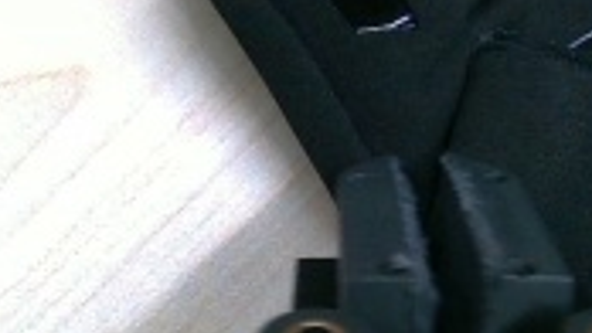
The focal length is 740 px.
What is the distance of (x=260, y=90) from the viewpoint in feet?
0.39

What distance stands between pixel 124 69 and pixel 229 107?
19mm

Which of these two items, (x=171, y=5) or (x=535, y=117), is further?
(x=171, y=5)

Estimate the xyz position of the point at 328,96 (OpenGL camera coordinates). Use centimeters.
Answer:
(0.5, 1.0, -10.5)

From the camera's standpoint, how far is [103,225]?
0.12 metres

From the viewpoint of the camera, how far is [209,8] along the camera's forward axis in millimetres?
126

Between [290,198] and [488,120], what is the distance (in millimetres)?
34

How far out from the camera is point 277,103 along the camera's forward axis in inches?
4.56

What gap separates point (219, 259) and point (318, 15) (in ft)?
0.13

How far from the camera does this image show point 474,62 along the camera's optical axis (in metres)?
0.11

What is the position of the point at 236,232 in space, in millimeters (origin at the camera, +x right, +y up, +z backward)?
(-9, -11, -118)

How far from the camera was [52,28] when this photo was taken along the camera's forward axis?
12.9 cm

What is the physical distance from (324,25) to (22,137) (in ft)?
0.17

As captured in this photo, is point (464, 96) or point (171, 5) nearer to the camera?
point (464, 96)

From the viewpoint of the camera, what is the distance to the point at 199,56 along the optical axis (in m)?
0.13

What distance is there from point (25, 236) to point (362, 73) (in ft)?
0.19

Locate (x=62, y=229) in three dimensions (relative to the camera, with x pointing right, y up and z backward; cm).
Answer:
(-3.6, -1.0, -11.7)

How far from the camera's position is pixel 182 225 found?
0.12 metres

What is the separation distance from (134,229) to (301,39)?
39 mm

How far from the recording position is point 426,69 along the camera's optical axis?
11.2 centimetres
